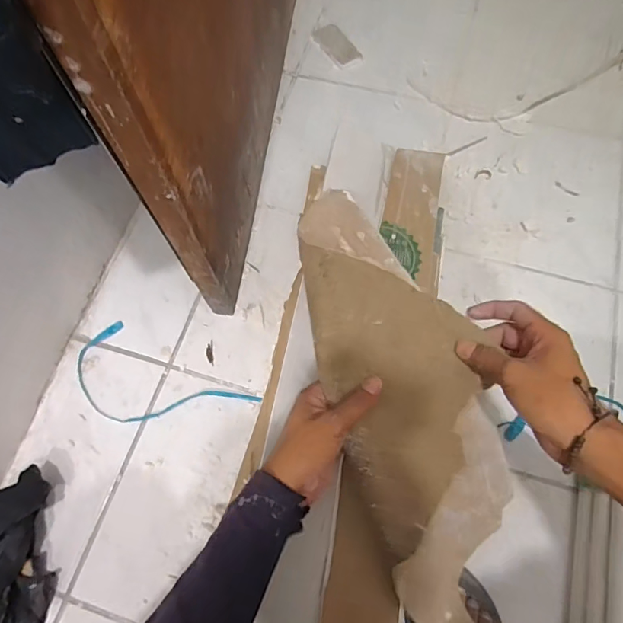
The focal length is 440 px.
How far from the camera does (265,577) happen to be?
352 millimetres

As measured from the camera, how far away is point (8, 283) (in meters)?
0.578

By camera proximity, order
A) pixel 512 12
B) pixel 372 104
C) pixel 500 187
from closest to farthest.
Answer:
pixel 500 187
pixel 372 104
pixel 512 12

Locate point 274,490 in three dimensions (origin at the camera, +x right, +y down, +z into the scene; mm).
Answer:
(-30, 144, 356)

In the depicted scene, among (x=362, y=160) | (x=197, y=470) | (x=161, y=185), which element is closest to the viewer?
(x=161, y=185)

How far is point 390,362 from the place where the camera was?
1.349 ft

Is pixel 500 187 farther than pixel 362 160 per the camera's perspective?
Yes

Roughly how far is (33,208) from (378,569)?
0.610 metres

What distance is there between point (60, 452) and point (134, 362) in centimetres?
14.9

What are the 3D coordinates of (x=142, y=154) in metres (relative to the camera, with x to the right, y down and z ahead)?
(-0.133, -0.124, 0.351)

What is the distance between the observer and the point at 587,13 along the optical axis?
93.6 centimetres

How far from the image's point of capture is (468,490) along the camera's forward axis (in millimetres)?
466

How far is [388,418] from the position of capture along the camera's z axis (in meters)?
0.413

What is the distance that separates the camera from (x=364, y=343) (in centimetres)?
41.2

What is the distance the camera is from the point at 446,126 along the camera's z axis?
803 millimetres

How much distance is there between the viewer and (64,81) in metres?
0.293

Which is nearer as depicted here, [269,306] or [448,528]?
[448,528]

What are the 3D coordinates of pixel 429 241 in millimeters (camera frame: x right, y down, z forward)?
(164, -98, 619)

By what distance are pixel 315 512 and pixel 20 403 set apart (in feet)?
1.408

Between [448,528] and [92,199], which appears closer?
[448,528]

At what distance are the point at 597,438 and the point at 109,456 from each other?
22.24 inches

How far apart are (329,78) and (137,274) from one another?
52.4cm

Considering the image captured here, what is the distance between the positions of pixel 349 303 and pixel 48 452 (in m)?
0.477
